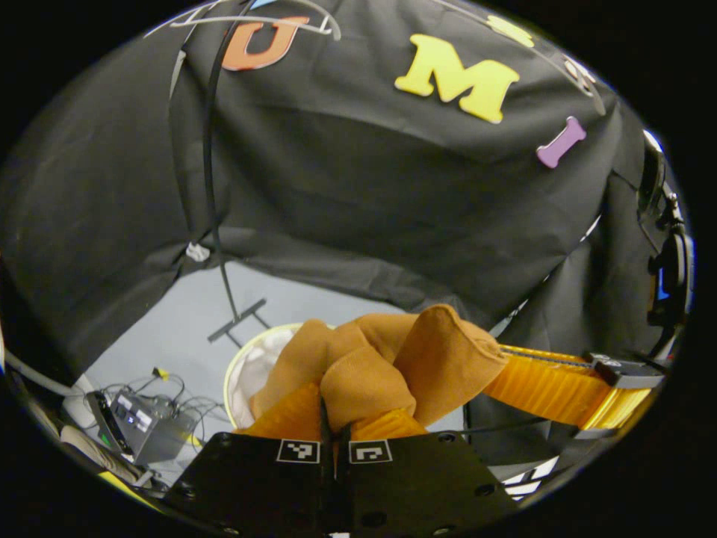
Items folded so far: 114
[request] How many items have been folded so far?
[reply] 114 items
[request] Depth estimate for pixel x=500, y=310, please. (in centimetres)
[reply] 100.4 centimetres.
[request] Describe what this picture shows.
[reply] A gripper is at a bunched-up piece of brown fabric above a round, pale-lined container, with black drapes and colourful letters behind it.
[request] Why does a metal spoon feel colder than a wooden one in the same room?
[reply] Metal conducts heat away from your hand faster than wood does.
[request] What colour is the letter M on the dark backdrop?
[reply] The letter M is yellow.
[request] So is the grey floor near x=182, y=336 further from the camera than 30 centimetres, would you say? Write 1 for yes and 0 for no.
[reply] 1
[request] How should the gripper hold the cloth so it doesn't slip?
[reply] Pinch a thick fold firmly.
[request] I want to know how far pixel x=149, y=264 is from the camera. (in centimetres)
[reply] 67.0 centimetres.
